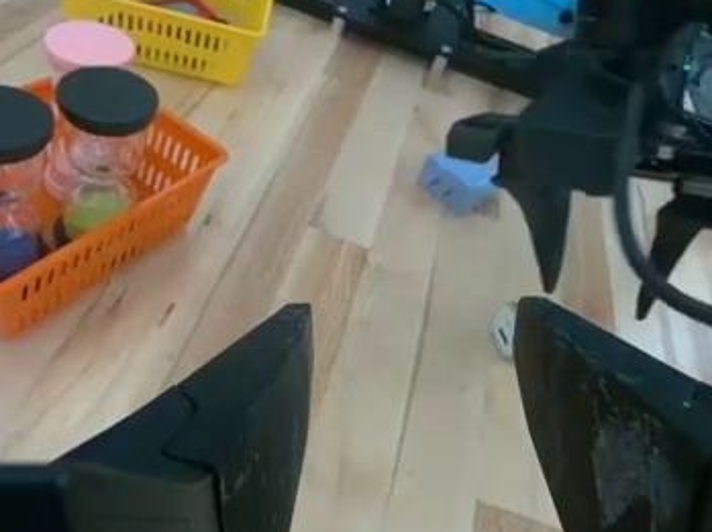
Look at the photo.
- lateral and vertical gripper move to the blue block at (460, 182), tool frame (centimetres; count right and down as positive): 6, 9
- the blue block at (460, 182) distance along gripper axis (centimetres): 36
